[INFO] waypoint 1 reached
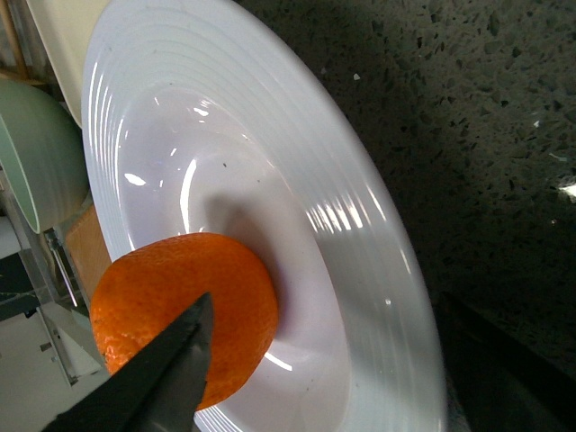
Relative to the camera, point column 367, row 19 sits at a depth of 9.2 centimeters.
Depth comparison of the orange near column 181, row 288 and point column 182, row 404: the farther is the orange near column 181, row 288.
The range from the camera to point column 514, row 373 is 7.1 centimeters.
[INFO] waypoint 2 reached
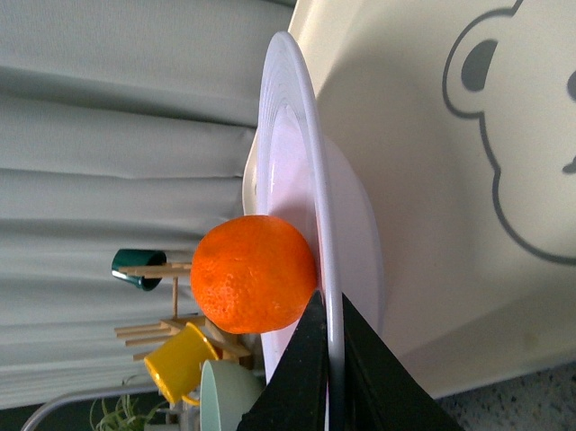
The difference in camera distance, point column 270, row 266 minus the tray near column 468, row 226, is 2.9 centimeters.
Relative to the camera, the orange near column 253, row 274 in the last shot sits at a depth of 14.5 centimeters.
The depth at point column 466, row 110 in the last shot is 11.9 centimeters.
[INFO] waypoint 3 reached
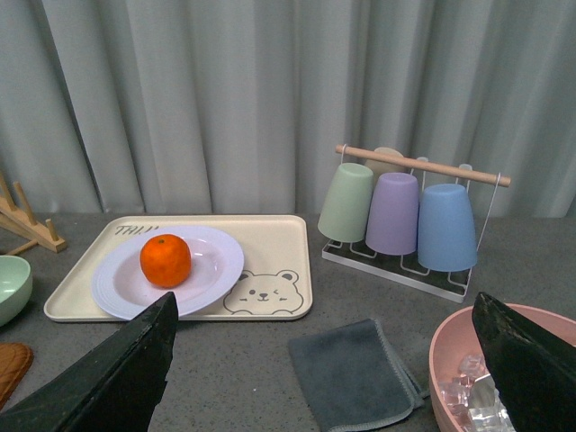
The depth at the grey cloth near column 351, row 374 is 41.1 centimeters.
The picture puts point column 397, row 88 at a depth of 64.3 centimeters.
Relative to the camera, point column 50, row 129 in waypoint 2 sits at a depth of 34.8 centimeters.
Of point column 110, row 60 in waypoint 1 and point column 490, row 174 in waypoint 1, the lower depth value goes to point column 490, row 174 in waypoint 1.
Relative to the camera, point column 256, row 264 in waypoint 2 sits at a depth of 14.5 centimeters.
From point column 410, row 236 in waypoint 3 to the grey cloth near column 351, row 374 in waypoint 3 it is 21.6 centimeters.
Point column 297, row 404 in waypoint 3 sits 38.8 centimeters from the camera.
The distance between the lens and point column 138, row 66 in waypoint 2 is 30.3 centimeters.
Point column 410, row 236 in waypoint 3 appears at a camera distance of 51.9 centimeters.
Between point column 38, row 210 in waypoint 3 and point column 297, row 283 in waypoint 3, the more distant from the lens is point column 38, row 210 in waypoint 3.
